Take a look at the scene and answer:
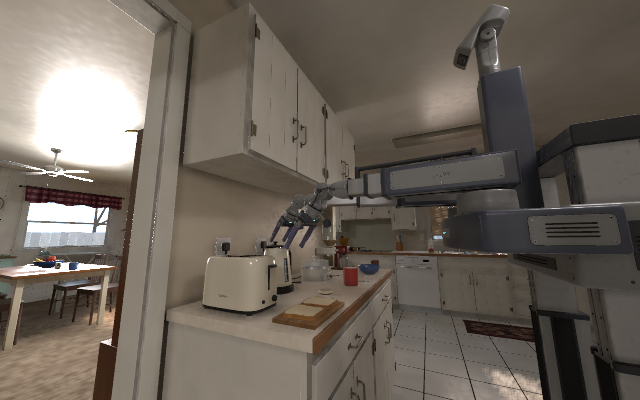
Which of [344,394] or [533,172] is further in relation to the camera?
[344,394]

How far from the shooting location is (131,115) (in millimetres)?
2444

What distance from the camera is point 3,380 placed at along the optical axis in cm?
190.8

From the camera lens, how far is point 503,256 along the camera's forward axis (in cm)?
313.9

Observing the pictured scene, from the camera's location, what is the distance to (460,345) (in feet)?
8.052

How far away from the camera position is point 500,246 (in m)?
0.473

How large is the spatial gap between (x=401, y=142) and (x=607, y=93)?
72.43 inches

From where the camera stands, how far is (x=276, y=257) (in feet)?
3.634

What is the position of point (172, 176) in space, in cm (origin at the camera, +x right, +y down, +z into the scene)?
(-57.7, -9.2, 90.3)

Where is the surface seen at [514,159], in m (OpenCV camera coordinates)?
(0.465, -0.097, 0.551)

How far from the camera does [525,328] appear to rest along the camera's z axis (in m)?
2.866

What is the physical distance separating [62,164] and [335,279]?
17.708ft

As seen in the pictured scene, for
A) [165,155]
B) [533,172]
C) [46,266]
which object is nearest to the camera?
[533,172]

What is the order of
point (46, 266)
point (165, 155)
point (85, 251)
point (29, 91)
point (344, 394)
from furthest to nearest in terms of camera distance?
point (85, 251)
point (46, 266)
point (29, 91)
point (165, 155)
point (344, 394)

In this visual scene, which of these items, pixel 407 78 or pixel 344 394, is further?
pixel 407 78

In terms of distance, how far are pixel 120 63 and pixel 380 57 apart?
6.322ft

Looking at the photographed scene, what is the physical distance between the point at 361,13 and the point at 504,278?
3.575 meters

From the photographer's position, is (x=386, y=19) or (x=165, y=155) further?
(x=386, y=19)

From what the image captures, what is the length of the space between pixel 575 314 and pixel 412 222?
3.310 metres

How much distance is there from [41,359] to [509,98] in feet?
13.379

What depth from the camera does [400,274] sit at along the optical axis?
3.667 meters

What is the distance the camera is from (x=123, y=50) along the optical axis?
1598mm

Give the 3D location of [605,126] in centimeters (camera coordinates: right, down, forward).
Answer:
(61.3, -15.8, 49.5)
